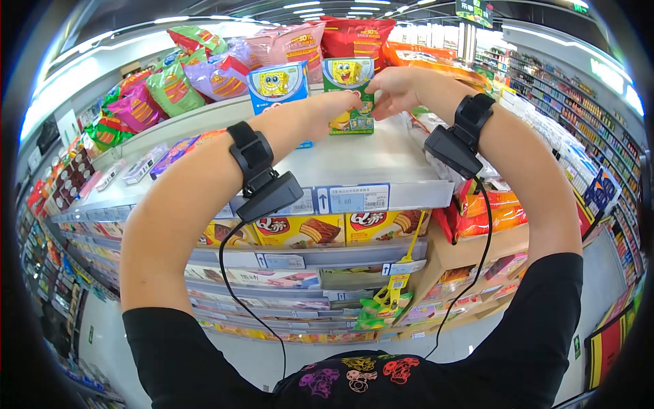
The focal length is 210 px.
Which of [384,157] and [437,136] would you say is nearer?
[437,136]

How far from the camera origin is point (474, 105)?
16.9 cm

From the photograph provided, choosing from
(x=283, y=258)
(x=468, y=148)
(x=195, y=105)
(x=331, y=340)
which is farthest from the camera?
(x=331, y=340)

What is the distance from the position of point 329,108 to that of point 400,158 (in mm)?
158

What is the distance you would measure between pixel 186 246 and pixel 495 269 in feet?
2.400

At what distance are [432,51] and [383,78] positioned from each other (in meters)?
0.786

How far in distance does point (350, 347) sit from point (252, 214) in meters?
1.351

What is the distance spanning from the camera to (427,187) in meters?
0.273

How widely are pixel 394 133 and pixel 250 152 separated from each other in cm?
31.8

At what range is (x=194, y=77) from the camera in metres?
0.442

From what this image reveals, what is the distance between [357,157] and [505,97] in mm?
4101

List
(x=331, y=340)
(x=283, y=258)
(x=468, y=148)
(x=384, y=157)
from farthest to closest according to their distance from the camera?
(x=331, y=340) → (x=283, y=258) → (x=384, y=157) → (x=468, y=148)

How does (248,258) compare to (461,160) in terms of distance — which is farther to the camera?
(248,258)

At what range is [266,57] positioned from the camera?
41.4cm

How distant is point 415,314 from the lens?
57.8cm

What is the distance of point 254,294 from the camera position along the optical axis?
0.601 metres

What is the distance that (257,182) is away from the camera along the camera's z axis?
201 millimetres

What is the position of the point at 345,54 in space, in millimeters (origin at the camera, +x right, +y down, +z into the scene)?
(27, -383, 439)

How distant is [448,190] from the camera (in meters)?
0.268

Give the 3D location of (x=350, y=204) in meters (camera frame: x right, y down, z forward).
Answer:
(0.022, 0.000, 0.276)

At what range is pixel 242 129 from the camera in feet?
0.573

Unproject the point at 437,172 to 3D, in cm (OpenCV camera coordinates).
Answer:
(16.3, -4.9, 30.3)

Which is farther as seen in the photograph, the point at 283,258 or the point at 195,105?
the point at 195,105
